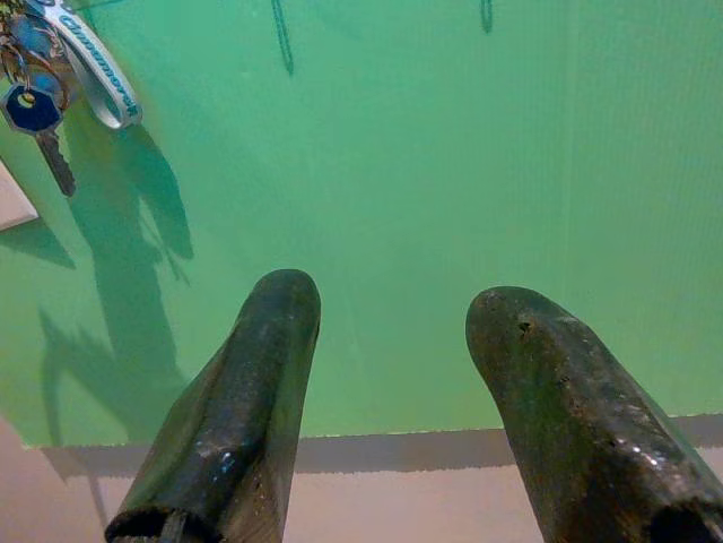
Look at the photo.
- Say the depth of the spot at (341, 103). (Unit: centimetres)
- 22.7cm
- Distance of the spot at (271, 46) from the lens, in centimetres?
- 21.8cm
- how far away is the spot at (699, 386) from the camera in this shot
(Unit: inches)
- 11.2in
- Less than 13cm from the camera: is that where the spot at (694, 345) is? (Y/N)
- N
